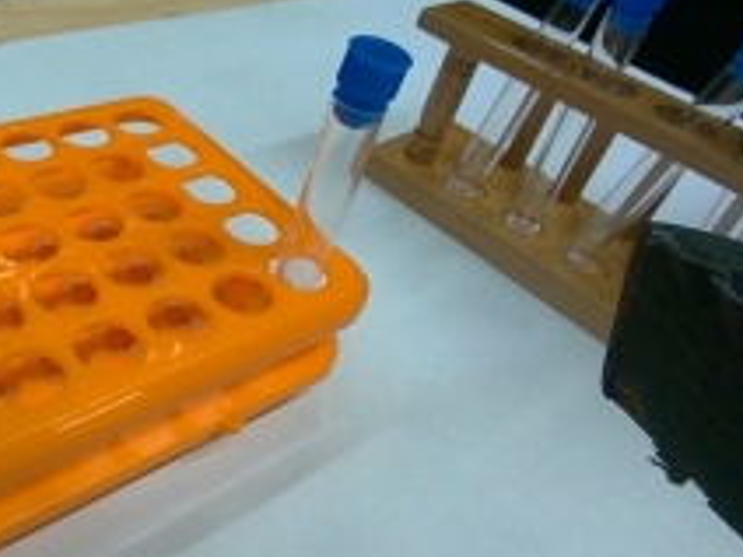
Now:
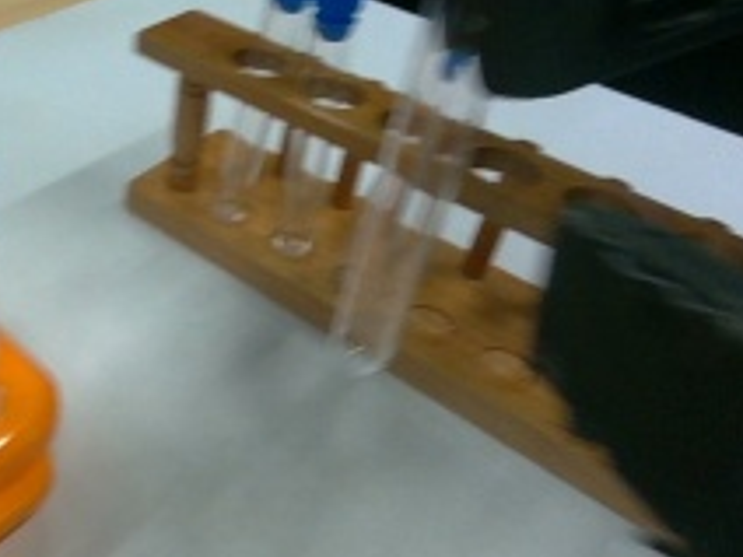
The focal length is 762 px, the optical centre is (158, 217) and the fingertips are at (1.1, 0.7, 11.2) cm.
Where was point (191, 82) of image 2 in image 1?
[458, 60]
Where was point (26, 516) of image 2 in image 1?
[304, 390]
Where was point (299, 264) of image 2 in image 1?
[530, 240]
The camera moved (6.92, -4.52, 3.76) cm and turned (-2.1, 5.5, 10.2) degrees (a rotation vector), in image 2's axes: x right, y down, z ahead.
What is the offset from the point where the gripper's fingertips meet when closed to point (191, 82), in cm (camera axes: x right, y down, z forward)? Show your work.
Same point in image 1: (458, 60)
Lens distortion: small
With the camera's turn undone = (458, 60) rotated by (2.1, -5.5, -10.2) degrees = (345, -7)
Parallax in x = 345 − 191 = 154 px
Pixels from centre = 345 − 158 = 187 px
Depth = (focal length × move right − pixels from centre × move ahead) / parallax = (762 × 6.92 − 187 × 3.76) / 154 = (5273.04 − 703.12) / 154 = 4569.92 / 154 = 29.7 cm
Right of the camera = (x − centre x) × depth / focal length = (191 − 158) × 29.7 / 762 = 1.3 cm
Down from the camera = (y − centre y) × depth / focal length = (82 − 217) × 29.7 / 762 = -5.3 cm
From the fingertips = (right, down, depth) − fingertips = (1.3, -5.3, 29.7) − (1.1, 0.7, 11.2) = (0.2, -6.0, 18.5) cm
Is that point where the fingertips would close? no
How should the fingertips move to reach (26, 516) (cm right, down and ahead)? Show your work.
Same point in image 1: (304, 390)
Lens distortion: small
With the camera's turn undone = (304, 390) rotated by (2.1, -5.5, -10.2) degrees = (254, 337)
Parallax in x = 254 − 26 = 228 px
Pixels from centre = 254 − 158 = 96 px
Depth = (focal length × move right − pixels from centre × move ahead) / parallax = (762 × 6.92 − 96 × 3.76) / 228 = (5273.04 − 360.96) / 228 = 4912.08 / 228 = 21.5 cm
Right of the camera = (x − centre x) × depth / focal length = (26 − 158) × 21.5 / 762 = -3.7 cm
Down from the camera = (y − centre y) × depth / focal length = (516 − 217) × 21.5 / 762 = 8.4 cm
From the fingertips = (right, down, depth) − fingertips = (-3.7, 8.4, 21.5) − (1.1, 0.7, 11.2) = (-4.8, 7.7, 10.3) cm
Is that point where the fingertips would close? no
